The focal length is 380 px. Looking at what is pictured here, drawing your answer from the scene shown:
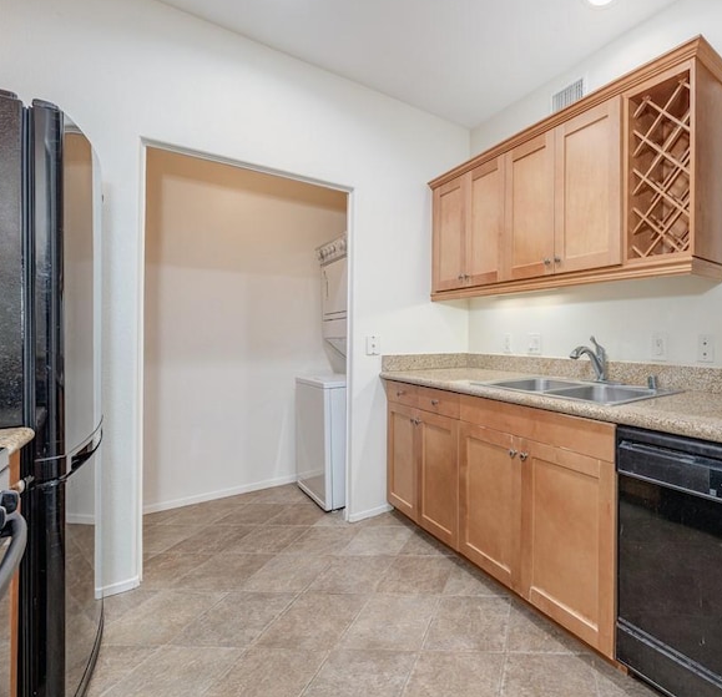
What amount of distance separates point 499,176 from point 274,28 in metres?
1.42

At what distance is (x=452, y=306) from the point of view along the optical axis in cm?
288

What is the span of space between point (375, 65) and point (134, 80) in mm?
1305

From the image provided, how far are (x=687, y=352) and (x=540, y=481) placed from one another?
932mm

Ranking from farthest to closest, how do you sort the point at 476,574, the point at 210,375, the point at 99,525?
the point at 210,375 → the point at 476,574 → the point at 99,525

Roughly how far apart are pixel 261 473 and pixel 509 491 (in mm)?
2008

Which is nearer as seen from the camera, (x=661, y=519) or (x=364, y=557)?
(x=661, y=519)

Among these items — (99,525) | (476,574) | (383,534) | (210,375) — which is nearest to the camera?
(99,525)

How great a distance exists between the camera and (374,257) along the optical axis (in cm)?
251

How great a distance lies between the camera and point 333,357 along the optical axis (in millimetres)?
3340

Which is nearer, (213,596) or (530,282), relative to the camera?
(213,596)

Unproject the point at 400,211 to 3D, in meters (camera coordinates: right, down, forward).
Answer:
(0.27, -0.93, 2.62)

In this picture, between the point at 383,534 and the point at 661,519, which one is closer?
the point at 661,519

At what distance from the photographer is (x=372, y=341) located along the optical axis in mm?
2517

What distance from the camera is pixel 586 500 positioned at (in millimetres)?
1399

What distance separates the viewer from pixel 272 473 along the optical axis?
309cm

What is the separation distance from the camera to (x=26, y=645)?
0.99m

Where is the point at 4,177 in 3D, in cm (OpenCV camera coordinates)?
(-97, -46, 102)

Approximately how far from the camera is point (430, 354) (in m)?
2.78

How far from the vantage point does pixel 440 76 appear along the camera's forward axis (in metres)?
2.33

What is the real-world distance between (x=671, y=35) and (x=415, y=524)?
281 cm

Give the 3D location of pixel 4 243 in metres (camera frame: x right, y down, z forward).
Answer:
(-0.97, -0.28, 1.01)

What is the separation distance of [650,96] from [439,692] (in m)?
2.40
